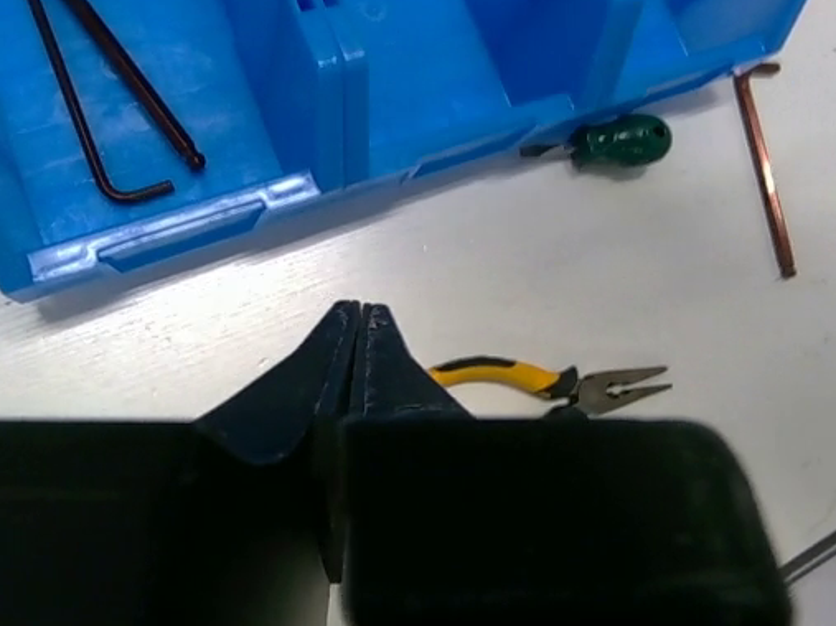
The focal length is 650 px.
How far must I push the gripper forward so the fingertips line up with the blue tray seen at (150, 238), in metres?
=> About 0.097 m.
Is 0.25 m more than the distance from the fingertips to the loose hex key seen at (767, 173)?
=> No.
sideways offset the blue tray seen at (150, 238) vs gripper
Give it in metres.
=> Left: 0.096 m.
